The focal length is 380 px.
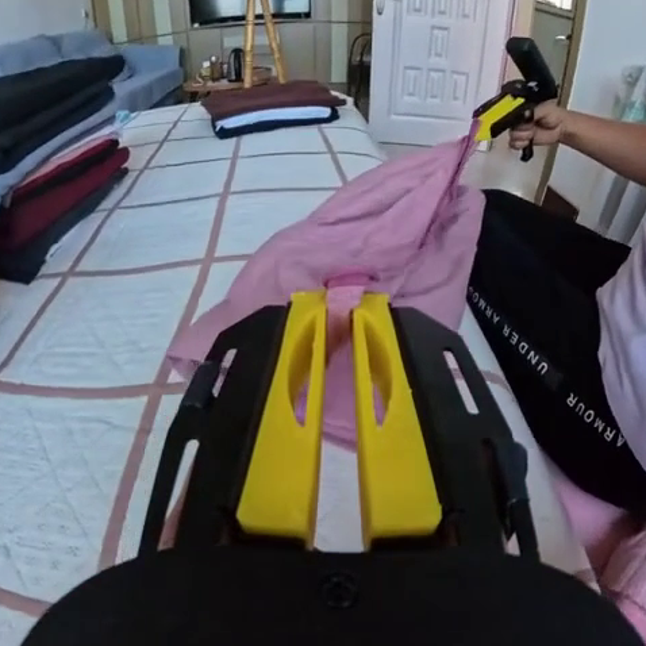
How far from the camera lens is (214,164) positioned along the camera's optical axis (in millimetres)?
642

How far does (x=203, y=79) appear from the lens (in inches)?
89.35

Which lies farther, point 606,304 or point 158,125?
point 158,125

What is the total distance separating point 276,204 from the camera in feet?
1.671

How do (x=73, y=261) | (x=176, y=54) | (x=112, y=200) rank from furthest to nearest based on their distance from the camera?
1. (x=176, y=54)
2. (x=112, y=200)
3. (x=73, y=261)

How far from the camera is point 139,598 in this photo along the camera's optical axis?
0.045m

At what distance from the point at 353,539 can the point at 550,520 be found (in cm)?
13.5

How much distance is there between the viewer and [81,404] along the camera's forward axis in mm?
274

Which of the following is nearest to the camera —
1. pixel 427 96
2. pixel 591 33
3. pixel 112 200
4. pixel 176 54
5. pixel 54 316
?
pixel 54 316

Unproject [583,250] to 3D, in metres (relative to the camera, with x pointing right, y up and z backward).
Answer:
(0.405, 0.107, -0.501)

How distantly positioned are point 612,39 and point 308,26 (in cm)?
293.4

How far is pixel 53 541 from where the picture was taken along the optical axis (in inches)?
7.60

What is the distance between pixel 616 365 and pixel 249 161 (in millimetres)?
642

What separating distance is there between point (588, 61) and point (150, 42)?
12.200 feet

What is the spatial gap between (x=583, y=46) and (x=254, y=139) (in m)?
1.520

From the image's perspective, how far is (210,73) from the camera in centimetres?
222.7

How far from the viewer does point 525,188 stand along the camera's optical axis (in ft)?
6.311

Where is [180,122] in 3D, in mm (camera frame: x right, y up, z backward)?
(-386, 537, -890)

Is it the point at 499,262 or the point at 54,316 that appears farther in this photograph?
the point at 499,262

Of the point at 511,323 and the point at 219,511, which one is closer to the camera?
the point at 219,511

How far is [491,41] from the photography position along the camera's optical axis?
183.0cm

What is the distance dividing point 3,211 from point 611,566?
2.774ft

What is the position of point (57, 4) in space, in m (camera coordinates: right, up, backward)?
(-2.278, 2.666, -1.998)
